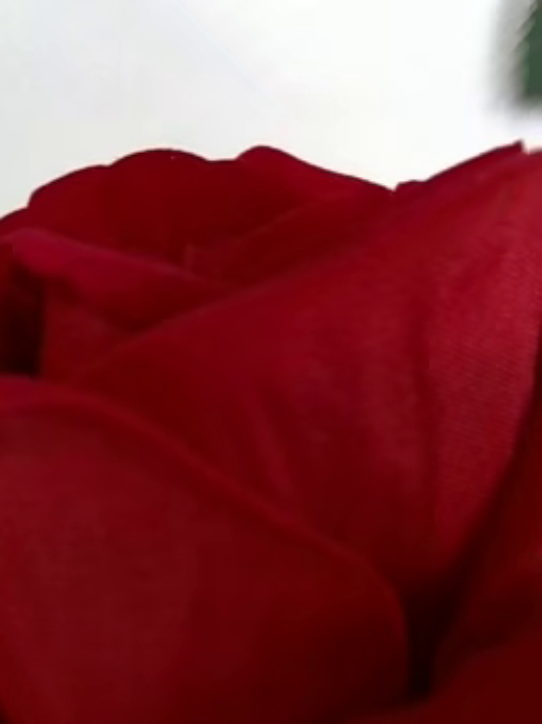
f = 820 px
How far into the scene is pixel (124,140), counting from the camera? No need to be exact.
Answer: About 15 cm.
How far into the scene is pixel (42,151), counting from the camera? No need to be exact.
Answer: About 15 cm.
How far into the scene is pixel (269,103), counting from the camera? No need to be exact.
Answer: About 15 cm.
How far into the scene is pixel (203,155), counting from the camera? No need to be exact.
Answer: About 15 cm.
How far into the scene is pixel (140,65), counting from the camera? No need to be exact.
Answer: About 15 cm.
